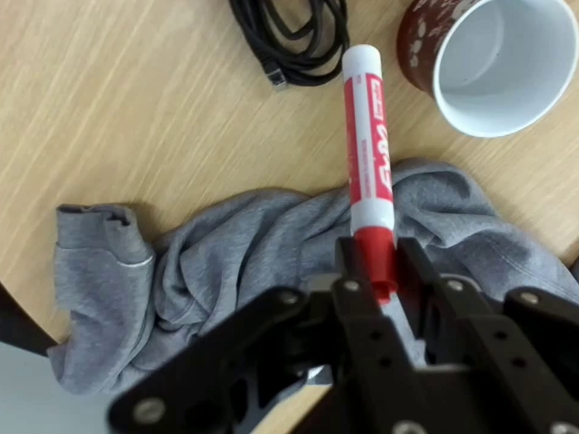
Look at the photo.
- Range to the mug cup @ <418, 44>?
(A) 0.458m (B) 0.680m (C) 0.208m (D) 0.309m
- (D)
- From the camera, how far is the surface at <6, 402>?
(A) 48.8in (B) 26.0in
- (A)
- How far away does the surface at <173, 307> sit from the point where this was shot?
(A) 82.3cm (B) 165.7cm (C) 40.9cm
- (C)
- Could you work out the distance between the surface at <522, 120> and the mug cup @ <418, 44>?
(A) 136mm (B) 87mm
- (B)
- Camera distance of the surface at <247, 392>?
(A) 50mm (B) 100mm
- (B)
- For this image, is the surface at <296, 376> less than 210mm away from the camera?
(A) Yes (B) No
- (A)
